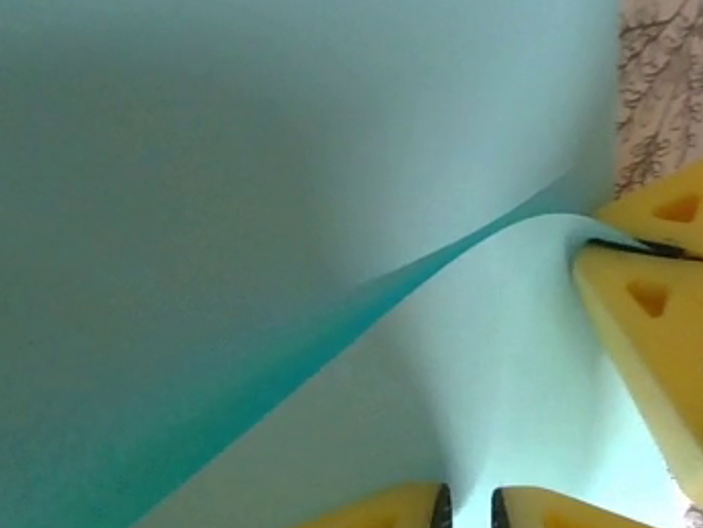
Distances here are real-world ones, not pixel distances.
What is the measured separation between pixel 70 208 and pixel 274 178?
0.062 feet

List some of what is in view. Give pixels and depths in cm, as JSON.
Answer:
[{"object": "paper", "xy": [168, 45], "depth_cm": 6.6}]

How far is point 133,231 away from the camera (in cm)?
7.1

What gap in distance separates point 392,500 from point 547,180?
0.05 m

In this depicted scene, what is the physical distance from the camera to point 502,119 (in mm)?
94

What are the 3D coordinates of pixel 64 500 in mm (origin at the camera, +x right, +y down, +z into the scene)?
(-26, 21, 77)

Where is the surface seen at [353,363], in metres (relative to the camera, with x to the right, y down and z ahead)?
(0.000, 0.011, 0.087)

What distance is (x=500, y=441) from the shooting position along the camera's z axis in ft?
0.35

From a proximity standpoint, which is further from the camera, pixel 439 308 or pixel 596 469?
pixel 596 469

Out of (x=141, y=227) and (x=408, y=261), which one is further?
(x=408, y=261)

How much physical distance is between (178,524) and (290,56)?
4.5 cm

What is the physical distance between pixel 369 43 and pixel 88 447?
0.152 feet

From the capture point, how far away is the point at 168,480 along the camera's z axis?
0.274 feet

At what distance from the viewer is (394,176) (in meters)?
0.09

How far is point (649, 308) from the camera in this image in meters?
0.10

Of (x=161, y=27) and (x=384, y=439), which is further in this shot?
(x=384, y=439)

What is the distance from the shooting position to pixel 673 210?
0.338 feet

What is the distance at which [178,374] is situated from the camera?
0.08m
